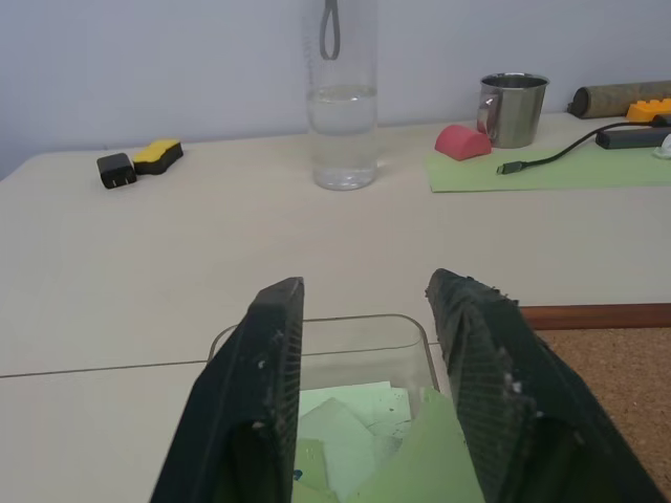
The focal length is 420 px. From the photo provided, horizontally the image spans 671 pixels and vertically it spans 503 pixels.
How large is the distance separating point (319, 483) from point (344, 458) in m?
0.016

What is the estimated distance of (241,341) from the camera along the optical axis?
71 mm

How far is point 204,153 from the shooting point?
56.7 centimetres

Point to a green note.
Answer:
(424, 460)

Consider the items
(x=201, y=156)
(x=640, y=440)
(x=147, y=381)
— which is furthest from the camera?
(x=201, y=156)

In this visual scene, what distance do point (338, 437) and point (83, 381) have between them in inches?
6.26

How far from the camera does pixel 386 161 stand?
0.496 m

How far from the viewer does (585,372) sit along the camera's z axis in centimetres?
21.7

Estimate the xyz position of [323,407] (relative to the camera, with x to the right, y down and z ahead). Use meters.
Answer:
(-0.006, 0.076, 0.207)

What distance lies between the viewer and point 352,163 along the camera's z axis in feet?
1.389

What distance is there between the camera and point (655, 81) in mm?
604

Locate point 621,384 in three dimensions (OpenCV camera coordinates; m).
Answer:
(0.147, 0.066, 0.209)

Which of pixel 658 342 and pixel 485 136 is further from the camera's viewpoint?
pixel 485 136

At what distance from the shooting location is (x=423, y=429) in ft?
0.625

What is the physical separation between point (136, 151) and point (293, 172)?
262 millimetres

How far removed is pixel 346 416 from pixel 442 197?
0.890 feet

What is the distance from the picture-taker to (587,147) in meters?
0.495

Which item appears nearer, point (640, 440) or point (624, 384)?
point (640, 440)
